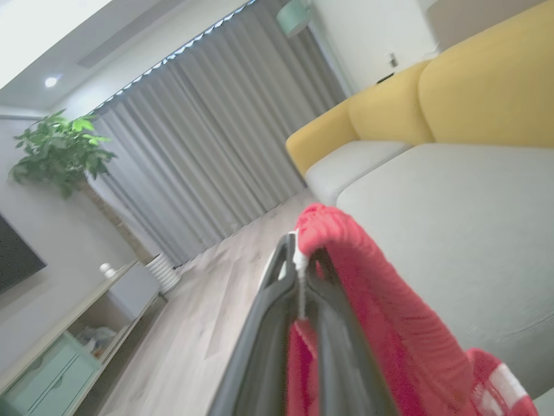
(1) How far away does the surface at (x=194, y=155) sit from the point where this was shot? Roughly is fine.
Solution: The depth is 347cm.
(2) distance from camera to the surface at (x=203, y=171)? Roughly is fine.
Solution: I'd estimate 351cm.
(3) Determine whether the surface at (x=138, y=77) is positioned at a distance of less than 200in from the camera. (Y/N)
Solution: Y
